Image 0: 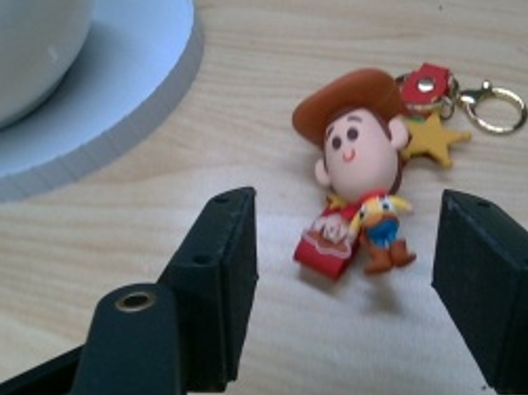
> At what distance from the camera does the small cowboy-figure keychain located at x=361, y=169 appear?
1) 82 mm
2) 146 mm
2
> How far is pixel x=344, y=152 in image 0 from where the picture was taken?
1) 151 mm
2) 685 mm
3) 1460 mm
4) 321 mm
1
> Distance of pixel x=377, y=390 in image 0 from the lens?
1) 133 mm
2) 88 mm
1
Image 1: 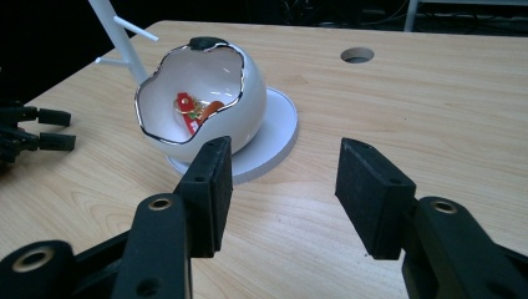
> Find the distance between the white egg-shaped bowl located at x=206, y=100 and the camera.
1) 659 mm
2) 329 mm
2
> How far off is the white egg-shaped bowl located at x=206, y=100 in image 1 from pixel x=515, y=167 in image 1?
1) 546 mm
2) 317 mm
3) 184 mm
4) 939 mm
2
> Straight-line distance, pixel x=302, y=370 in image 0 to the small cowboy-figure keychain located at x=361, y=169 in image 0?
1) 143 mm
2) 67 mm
2
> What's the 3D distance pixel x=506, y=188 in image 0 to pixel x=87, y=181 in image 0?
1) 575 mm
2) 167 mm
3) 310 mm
2
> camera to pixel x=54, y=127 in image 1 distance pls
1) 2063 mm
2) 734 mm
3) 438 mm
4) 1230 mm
3
